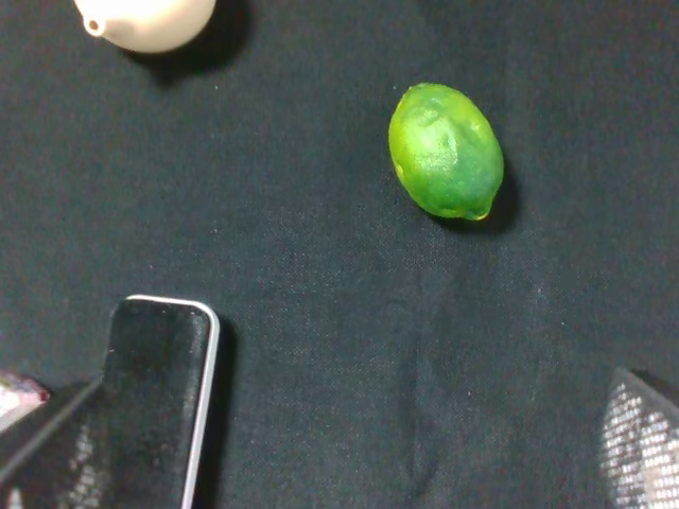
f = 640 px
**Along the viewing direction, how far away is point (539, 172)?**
The camera is 0.428 m from point (539, 172).

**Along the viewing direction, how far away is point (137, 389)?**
The camera is 0.352 m from point (137, 389).

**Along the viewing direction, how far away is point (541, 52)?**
The camera is 0.445 m from point (541, 52).

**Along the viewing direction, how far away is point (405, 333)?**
The camera is 0.402 m from point (405, 333).

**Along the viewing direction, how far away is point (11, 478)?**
The camera is 0.089 m from point (11, 478).

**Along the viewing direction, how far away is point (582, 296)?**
The camera is 0.415 m from point (582, 296).

